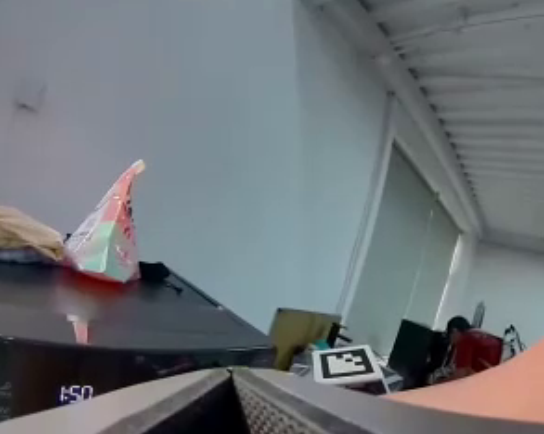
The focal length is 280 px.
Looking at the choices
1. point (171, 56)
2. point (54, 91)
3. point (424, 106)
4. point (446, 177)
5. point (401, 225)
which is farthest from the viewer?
point (446, 177)

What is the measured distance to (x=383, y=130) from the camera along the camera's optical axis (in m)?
2.04

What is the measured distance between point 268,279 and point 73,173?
101.3 centimetres

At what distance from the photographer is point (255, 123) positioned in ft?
4.14

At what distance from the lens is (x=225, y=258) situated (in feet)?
4.04

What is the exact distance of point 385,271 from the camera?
2.52 metres

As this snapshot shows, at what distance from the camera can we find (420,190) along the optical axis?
114.82 inches

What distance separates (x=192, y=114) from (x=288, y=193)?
62.9 cm

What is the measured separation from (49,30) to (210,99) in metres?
0.65

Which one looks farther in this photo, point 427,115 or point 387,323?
point 387,323

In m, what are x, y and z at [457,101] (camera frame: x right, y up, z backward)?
(1.587, 0.994, -2.146)

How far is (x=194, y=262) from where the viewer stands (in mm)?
1125

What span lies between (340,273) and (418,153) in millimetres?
1584

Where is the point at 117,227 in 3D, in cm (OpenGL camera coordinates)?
(-27.0, -1.5, -44.7)

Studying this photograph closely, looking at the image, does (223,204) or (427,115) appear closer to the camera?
(223,204)

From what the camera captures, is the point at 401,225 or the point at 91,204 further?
the point at 401,225

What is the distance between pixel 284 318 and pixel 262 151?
2.974ft

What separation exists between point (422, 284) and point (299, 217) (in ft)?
8.78

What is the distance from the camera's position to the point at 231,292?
50.08 inches

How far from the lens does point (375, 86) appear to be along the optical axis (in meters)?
1.94

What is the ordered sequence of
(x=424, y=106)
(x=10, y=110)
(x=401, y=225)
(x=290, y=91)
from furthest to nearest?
1. (x=401, y=225)
2. (x=424, y=106)
3. (x=290, y=91)
4. (x=10, y=110)

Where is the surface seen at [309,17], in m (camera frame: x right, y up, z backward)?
(0.234, 1.128, -1.433)

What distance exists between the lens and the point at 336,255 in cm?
179.7
